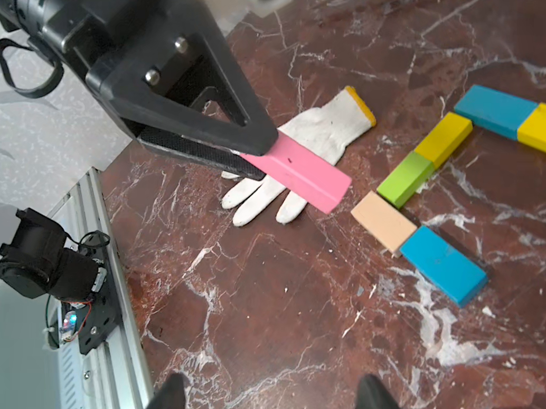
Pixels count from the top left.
The width of the pink wooden block is 2.1 centimeters.
In this image, the depth of the white knitted glove is roughly 43.4 centimeters.
The physical length of the pink wooden block comes to roughly 4.3 centimeters.
Seen from the camera, the pink wooden block lies at a depth of 18.0 centimeters.
